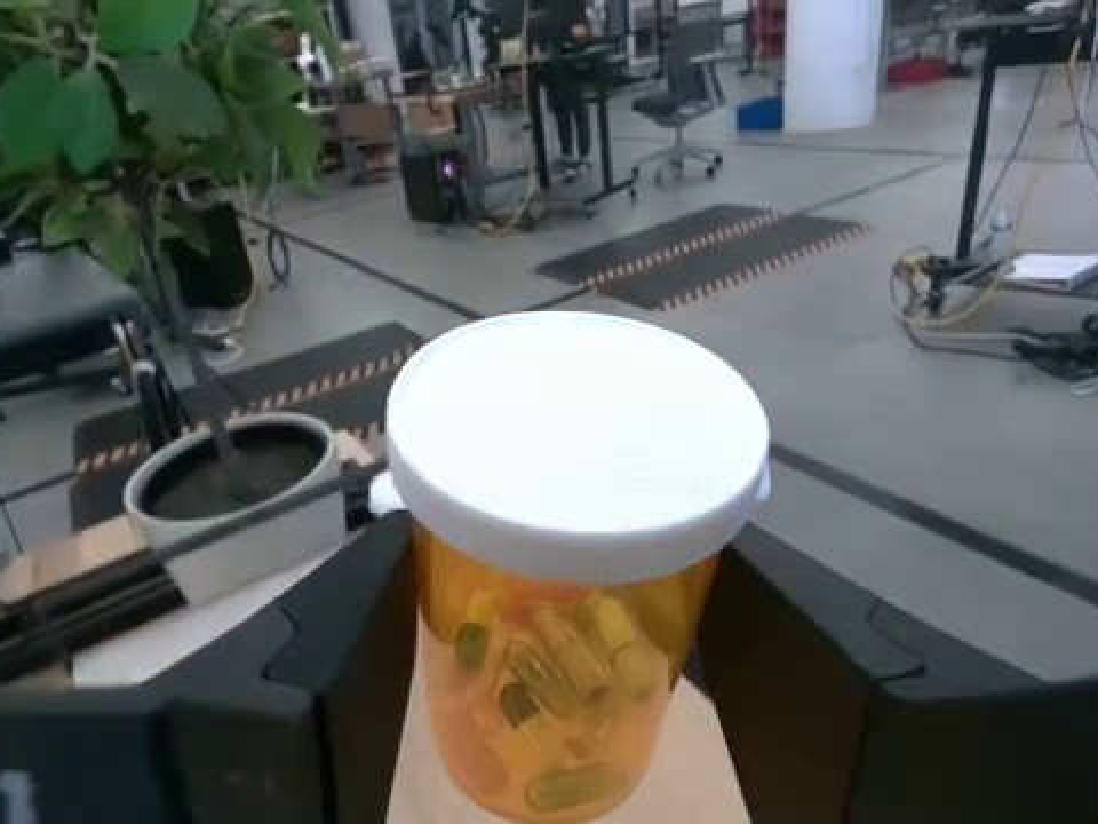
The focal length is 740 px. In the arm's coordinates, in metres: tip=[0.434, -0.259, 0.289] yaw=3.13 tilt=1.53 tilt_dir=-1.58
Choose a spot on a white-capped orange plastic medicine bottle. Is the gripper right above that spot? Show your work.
White-capped orange plastic medicine bottle: pixel (575, 426)
Spot straight below the gripper: (546, 541)
Error right in the image ≈ 0.005 m
Error up in the image ≈ -0.016 m, ignoring height (the point only appears above the landing spot because of the viewpoint)
Image right, in the arm's axes = (cos(yaw), sin(yaw)) = (cos(3.13), sin(3.13)) = (-1.000, 0.012)
Image up, in the arm's axes = (-sin(yaw), cos(yaw)) = (-0.012, -1.000)
Move = error right · image right + error up · image up = 0.005 · (-1.000, 0.012) + (-0.016) · (-0.012, -1.000) = (-0.005, 0.016) m
Target = tip + move = (0.434, -0.259) + (-0.005, 0.016) = (0.429, -0.243) m
Distance to move = √((-0.005)² + 0.016²) = 0.017 m
Lined up (within 0.02 m)? 0.017 < 0.02, so yes
